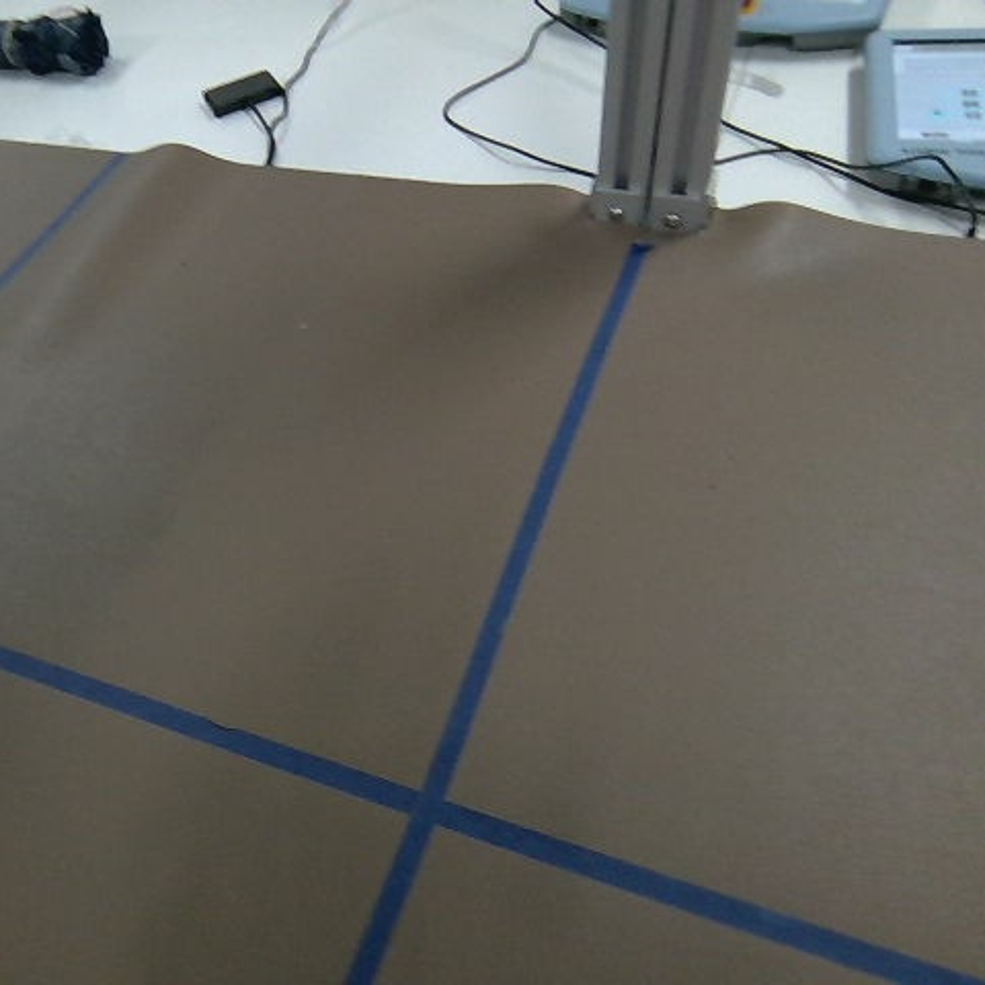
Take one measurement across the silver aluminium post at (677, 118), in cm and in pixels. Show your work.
True size ≈ 6.5 cm
Opposite edges: (601, 111), (724, 123)
Apparent size = √((724 - 601)² + (123 - 111)²) = 124 px
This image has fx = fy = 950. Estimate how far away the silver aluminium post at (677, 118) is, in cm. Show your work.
Depth = focal length · true size / apparent size = 950 · 6.5 / 124 = 49.8 cm
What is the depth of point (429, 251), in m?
0.588
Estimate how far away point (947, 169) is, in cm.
67.9
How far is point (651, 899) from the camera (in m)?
0.336
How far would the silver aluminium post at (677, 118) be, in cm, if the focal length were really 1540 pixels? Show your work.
Depth = focal length · true size / apparent size = 1540 · 6.5 / 124 = 80.7 cm
